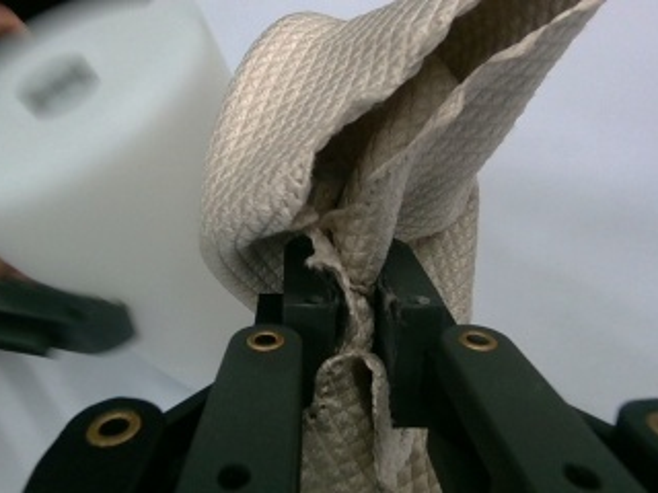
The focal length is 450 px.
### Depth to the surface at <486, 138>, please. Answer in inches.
3.4 in

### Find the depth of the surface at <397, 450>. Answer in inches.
3.3 in

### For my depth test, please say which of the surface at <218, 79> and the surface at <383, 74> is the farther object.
the surface at <218, 79>

